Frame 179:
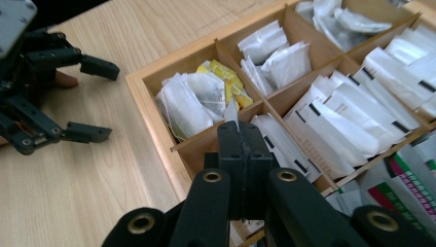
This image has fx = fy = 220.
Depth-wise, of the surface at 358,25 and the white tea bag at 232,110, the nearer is the white tea bag at 232,110.
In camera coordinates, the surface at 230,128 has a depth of 11 centimetres.
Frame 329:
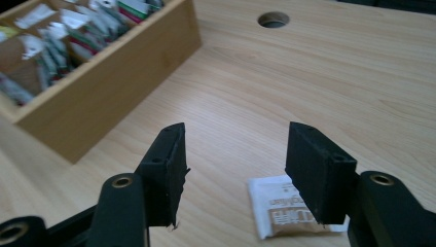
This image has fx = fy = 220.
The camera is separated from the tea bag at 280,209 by 18 centimetres.
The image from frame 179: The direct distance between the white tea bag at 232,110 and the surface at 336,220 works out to 10 centimetres.
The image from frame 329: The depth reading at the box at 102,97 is 23 centimetres.
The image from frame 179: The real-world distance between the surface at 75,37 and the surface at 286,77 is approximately 32 centimetres.
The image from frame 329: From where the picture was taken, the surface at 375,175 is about 7 centimetres away.
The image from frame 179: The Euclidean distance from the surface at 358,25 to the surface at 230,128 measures 14 centimetres.
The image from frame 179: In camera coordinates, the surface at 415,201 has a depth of 12 centimetres.
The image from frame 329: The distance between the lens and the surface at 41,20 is 28 centimetres.
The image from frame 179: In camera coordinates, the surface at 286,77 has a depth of 18 centimetres.
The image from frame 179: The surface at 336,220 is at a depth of 5 centimetres.
